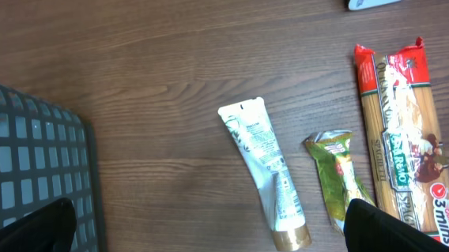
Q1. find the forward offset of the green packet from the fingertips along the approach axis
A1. approximately 0.207 m

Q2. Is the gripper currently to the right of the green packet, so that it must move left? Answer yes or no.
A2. no

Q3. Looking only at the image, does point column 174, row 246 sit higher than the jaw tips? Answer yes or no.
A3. no

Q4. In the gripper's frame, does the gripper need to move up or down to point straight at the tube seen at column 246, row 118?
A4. down

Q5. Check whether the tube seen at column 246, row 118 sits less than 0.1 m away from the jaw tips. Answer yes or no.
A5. no

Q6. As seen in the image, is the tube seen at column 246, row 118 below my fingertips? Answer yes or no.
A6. no

